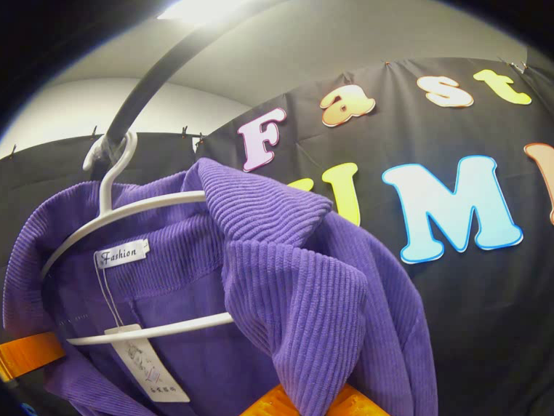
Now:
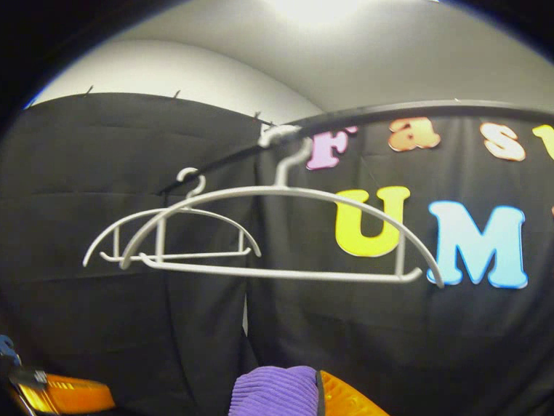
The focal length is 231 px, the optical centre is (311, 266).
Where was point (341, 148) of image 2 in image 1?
[273, 140]
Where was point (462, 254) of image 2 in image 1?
[436, 222]
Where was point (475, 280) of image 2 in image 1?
[460, 248]
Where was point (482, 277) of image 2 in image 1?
[468, 242]
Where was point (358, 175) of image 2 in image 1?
[297, 164]
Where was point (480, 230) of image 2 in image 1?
[450, 189]
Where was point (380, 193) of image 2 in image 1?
[325, 176]
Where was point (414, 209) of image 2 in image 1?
[367, 184]
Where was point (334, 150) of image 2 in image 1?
[266, 145]
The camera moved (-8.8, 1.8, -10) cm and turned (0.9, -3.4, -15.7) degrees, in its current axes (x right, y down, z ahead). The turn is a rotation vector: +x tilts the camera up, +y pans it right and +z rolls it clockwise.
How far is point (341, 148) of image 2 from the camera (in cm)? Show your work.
In image 1: (273, 140)
Lens distortion: too large to triangulate
Estimated depth ≈ 99.5 cm
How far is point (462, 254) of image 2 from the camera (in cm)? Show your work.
In image 1: (436, 222)
Lens distortion: too large to triangulate
Estimated depth ≈ 64.7 cm
